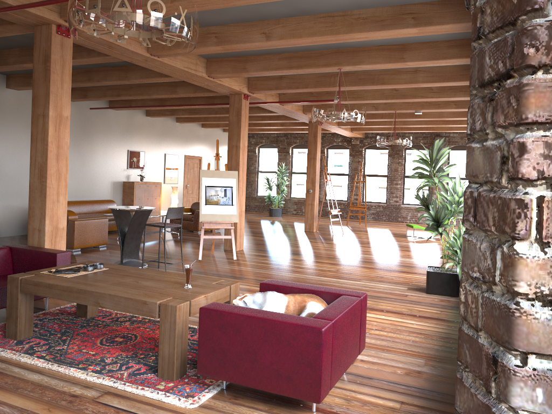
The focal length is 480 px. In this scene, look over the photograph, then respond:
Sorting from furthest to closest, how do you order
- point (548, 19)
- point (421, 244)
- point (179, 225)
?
point (421, 244) > point (179, 225) > point (548, 19)

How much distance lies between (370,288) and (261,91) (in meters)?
4.48

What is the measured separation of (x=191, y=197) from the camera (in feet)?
53.4

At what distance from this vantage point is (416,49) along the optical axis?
6.51 m

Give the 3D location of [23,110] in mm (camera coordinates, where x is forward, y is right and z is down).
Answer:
(10380, -5489, -1612)

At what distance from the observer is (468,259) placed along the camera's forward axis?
79 centimetres

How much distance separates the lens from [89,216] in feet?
35.8

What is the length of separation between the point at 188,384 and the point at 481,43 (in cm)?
312

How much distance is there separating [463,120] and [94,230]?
9.86 m

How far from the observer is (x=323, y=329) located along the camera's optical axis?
2791 mm

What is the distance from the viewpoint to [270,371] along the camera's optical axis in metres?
2.92

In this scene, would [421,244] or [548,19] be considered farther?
[421,244]

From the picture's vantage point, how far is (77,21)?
279cm

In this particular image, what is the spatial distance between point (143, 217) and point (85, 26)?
15.0 ft

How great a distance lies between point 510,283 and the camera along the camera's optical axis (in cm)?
67

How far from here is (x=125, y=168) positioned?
43.7 ft

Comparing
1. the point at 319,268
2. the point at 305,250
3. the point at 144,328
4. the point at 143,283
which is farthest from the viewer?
the point at 305,250

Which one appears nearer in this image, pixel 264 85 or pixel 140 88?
pixel 264 85

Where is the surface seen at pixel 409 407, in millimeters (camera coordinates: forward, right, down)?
(3123, 876, 1454)

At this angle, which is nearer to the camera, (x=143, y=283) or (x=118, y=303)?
(x=118, y=303)

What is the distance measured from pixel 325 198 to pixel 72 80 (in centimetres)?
1123

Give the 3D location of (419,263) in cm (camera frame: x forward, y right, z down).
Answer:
(874, 262, 145)

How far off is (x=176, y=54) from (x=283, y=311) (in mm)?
1991
